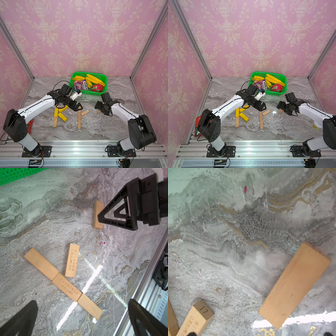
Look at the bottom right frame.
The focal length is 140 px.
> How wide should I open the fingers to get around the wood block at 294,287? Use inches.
1.0 in
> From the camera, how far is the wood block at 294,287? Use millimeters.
118 mm
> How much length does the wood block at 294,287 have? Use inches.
2.9 in
